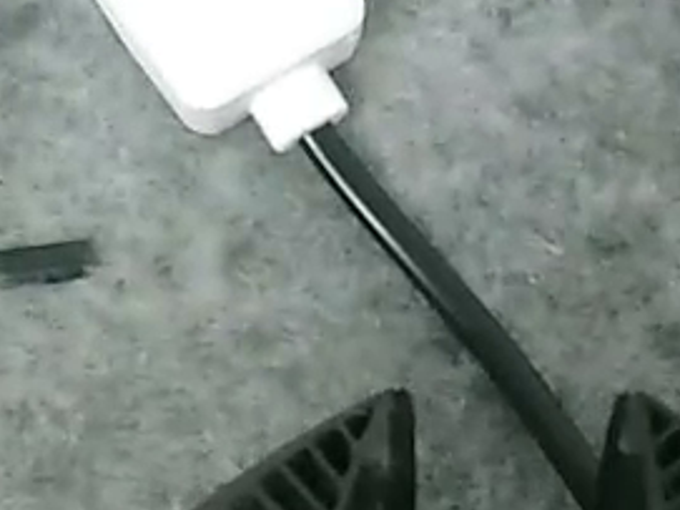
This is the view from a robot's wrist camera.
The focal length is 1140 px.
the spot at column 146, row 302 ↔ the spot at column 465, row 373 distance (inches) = 1.7
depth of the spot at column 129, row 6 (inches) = 5.7
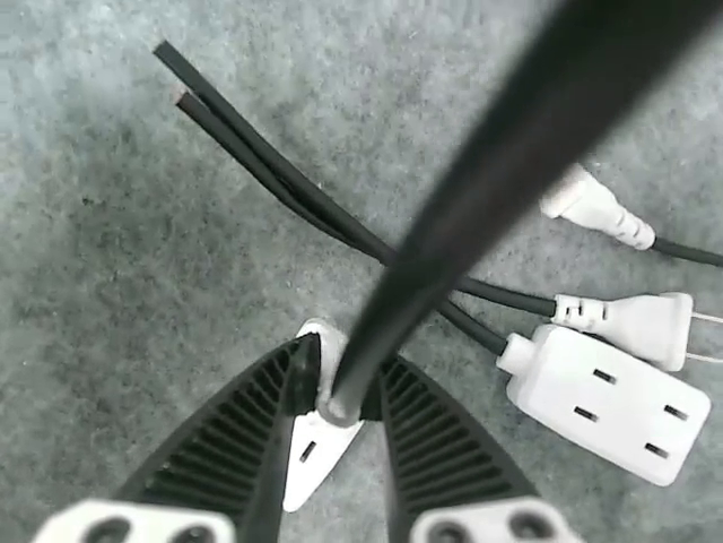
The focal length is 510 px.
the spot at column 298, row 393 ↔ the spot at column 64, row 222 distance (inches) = 3.9
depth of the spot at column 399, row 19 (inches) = 6.3
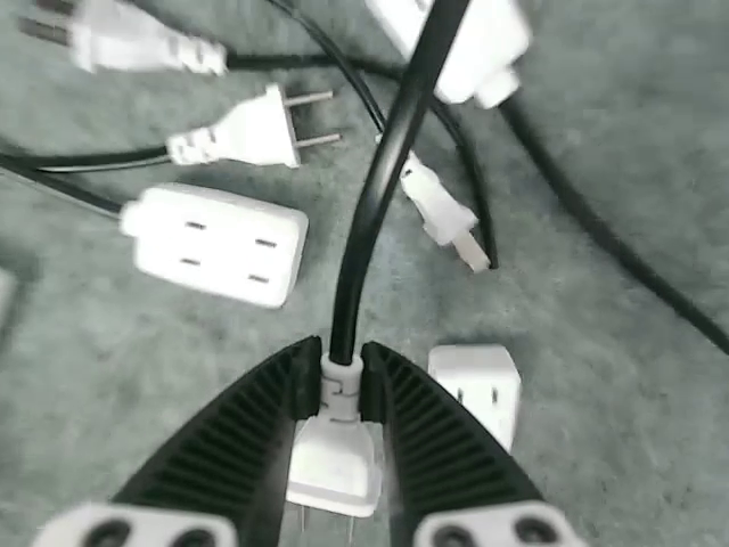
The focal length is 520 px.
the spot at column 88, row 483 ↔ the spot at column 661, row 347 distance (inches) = 9.1
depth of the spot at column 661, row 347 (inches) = 7.8
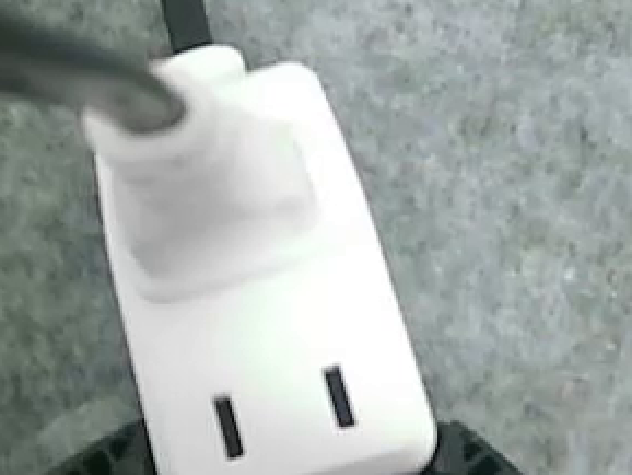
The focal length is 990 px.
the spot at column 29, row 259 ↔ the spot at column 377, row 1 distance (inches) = 2.5
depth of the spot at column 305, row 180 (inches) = 4.1
